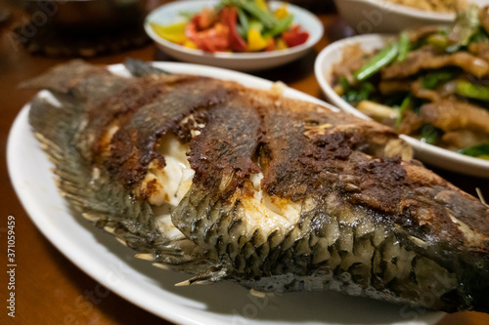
Q1. How far is the surface at (389, 214) from the green chili pepper at (377, 61)?
A1. 8.2 inches

Q2. How far is the fish fin at (80, 178) from the yellow bell pepper slice at (171, 31)?
A2. 9.6 inches

Q3. How far is the surface at (430, 269) from the surface at (487, 237)?
A3. 1.3 inches

Q4. Depth to the yellow bell pepper slice at (171, 31), please.
A4. 18.4 inches

Q5. I'm trying to figure out if the fish fin at (80, 178) or the green chili pepper at (377, 61) is closer to the camera. Which?
A5. The fish fin

Q6. what is distance of the surface at (430, 269) to the camera
A6. 8.5 inches

